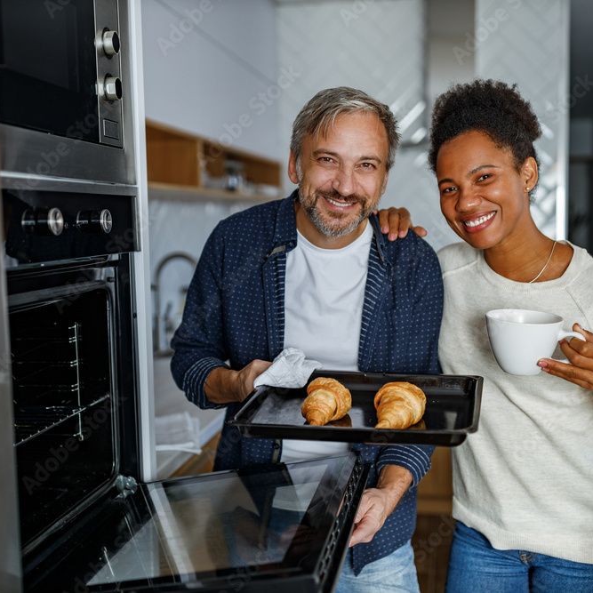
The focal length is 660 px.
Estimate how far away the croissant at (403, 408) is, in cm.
107.9
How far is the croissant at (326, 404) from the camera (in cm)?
109.3
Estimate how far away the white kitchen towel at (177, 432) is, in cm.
205.3
